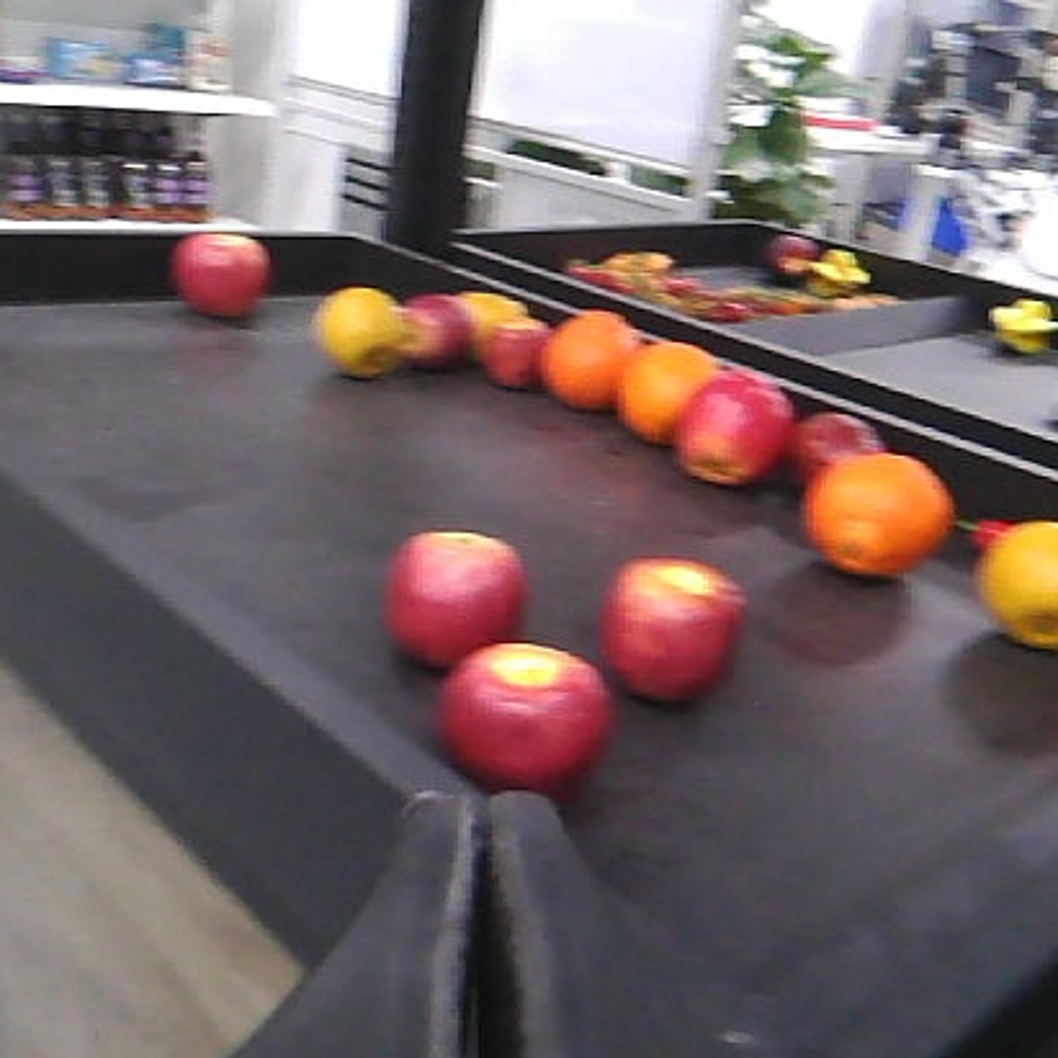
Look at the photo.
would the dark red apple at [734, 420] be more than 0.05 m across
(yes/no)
Yes
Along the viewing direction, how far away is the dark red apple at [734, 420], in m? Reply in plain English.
The range from the camera to the dark red apple at [734, 420] is 1.06 m.
